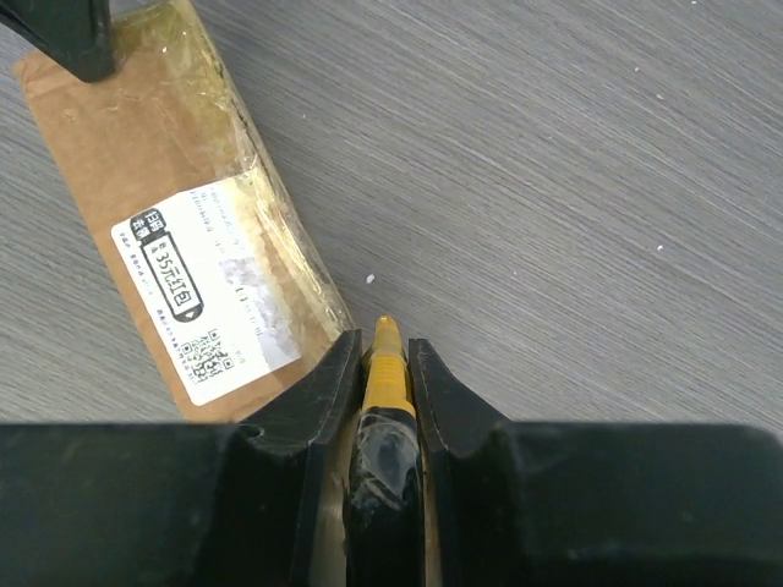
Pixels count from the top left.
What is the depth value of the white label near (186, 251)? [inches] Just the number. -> 7.0
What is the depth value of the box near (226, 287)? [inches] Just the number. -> 7.0
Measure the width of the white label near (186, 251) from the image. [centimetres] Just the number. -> 4.4
